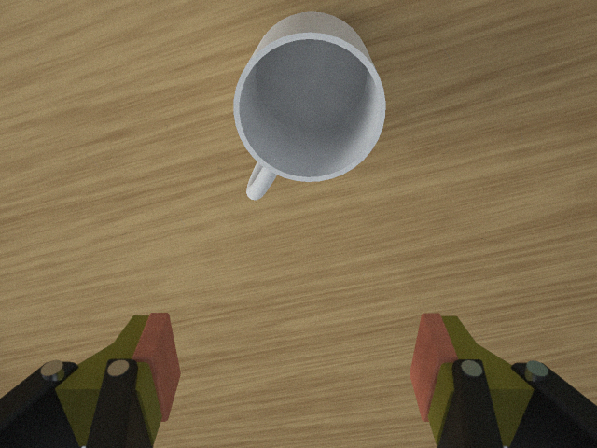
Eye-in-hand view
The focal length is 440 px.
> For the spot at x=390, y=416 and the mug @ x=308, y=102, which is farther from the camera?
The spot at x=390, y=416.
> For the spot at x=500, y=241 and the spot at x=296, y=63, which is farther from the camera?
The spot at x=500, y=241.
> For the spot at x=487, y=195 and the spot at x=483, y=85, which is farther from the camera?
The spot at x=487, y=195.
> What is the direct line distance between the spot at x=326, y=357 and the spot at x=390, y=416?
About 12.0 cm.
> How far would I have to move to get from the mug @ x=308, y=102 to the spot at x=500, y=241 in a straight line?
About 19.4 cm.
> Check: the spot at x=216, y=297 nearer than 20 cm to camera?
No.
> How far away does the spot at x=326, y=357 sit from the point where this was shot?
About 43.8 cm.
